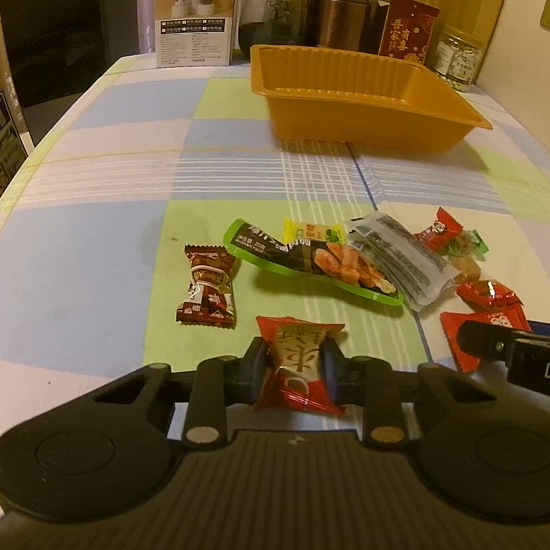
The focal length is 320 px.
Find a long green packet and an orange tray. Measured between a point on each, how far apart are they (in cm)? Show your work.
Long green packet: at (337, 264), depth: about 18.4 cm
Orange tray: at (323, 75), depth: about 40.0 cm
Gap in the image plane: about 27.9 cm
Depth gap = 40.0 - 18.4 = 21.6 cm
Total distance = sqrt(gap in the image plane^2 + depth gap^2) = sqrt(27.9^2 + 21.6^2) = 35.3 cm
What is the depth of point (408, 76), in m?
0.41
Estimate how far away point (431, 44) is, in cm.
54.3
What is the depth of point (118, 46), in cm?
55.3
